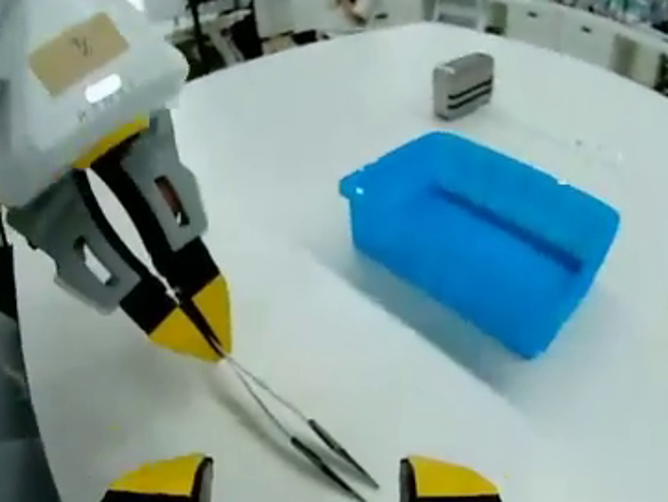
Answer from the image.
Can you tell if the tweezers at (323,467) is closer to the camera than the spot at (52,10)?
nope
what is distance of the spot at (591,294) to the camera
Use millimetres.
234 mm
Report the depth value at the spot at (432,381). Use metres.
0.201 m
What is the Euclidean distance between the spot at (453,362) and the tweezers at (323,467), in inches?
3.7 in
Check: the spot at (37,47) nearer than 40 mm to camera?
nope
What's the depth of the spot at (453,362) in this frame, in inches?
8.2 in
